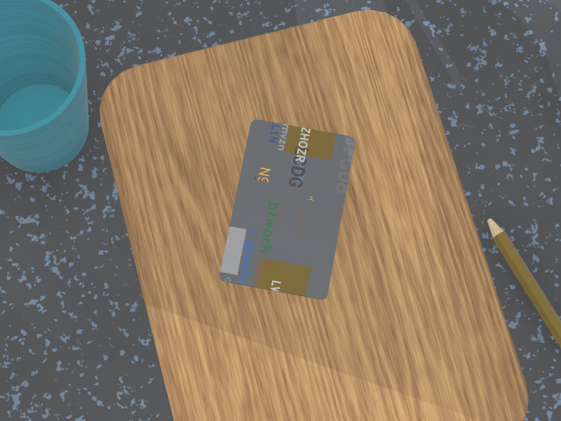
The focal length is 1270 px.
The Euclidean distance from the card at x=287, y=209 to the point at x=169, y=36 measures 22.8 centimeters.
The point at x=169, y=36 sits 81.8 centimeters from the camera.
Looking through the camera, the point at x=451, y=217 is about 63.4 centimeters away.
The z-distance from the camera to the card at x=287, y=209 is 63.4 centimeters.
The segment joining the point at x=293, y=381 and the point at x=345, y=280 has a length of 5.6 centimeters.
